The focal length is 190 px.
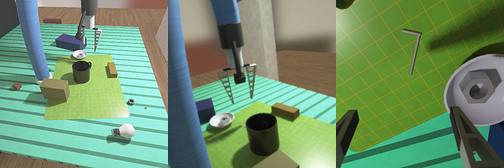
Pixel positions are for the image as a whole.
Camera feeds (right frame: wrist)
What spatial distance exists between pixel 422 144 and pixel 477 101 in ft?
0.370

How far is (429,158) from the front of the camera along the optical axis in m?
0.296

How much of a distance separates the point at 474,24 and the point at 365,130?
0.193m

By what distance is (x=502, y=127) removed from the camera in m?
0.225

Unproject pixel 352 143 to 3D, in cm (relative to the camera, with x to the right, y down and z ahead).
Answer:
(-9.7, 8.6, 27.2)

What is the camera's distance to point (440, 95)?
9.21 inches

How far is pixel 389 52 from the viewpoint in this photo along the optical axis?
8.00 inches

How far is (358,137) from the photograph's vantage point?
266 millimetres

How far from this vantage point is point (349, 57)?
205mm

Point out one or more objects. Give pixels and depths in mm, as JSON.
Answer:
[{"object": "hex key", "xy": [415, 49], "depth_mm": 200}, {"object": "nut", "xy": [479, 93], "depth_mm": 219}]

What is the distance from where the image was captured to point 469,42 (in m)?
0.200

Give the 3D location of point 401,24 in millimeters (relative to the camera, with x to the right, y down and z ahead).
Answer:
(-18, -59, 189)

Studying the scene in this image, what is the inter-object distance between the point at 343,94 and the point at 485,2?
0.186 metres

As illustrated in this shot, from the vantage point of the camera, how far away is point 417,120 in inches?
9.99
